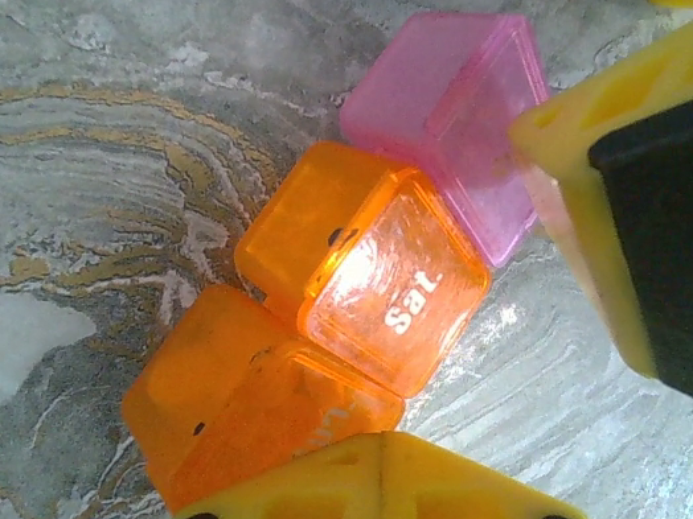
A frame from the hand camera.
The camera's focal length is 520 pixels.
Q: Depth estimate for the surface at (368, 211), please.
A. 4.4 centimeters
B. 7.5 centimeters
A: B
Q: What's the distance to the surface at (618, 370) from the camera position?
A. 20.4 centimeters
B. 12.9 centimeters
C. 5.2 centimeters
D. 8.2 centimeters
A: B
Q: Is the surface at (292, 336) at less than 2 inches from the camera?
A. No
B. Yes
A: A
